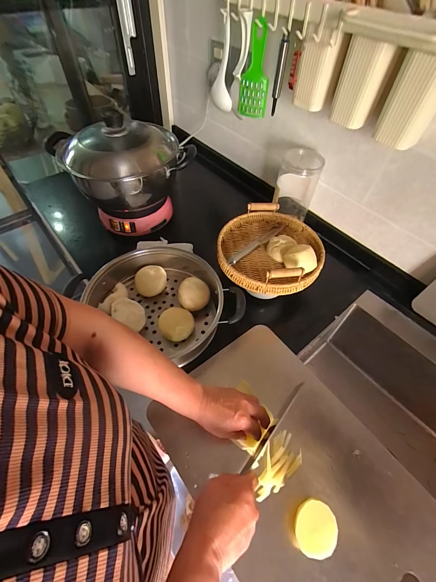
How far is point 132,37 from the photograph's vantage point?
859mm

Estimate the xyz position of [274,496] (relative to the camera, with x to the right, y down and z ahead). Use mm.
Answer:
(89, 322, 414)

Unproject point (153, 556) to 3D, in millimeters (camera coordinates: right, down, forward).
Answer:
(-67, 273, 273)

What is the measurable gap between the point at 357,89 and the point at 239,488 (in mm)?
663

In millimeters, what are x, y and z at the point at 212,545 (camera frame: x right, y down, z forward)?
(-6, 265, 276)

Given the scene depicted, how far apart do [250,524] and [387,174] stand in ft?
2.16

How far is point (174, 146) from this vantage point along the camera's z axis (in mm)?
627

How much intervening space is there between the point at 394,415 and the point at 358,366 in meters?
0.13

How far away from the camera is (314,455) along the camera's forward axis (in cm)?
44.7

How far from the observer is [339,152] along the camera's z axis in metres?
0.60

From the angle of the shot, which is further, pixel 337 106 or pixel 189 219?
pixel 189 219

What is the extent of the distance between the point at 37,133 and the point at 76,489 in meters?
1.41

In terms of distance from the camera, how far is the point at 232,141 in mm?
897

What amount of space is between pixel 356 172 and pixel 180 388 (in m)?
0.59

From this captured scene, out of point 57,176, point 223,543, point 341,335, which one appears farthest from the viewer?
point 57,176

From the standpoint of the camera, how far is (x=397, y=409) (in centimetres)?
65.3

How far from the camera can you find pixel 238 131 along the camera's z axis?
0.83m

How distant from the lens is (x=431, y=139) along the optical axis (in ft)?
1.56

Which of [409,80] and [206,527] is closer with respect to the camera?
[206,527]

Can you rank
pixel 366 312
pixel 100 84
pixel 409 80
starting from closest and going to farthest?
pixel 409 80 → pixel 366 312 → pixel 100 84

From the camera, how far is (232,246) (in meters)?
0.62

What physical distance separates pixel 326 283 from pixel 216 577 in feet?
1.89

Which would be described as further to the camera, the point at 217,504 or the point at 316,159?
the point at 316,159
